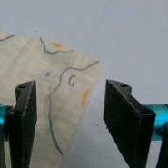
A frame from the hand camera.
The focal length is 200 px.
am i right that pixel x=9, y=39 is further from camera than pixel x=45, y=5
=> No
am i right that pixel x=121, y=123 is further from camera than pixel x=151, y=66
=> No
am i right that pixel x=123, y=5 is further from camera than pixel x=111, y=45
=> Yes
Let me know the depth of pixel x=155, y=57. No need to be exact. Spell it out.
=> One hundred eighty-three millimetres
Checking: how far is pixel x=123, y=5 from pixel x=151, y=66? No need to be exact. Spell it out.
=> Eighty-five millimetres
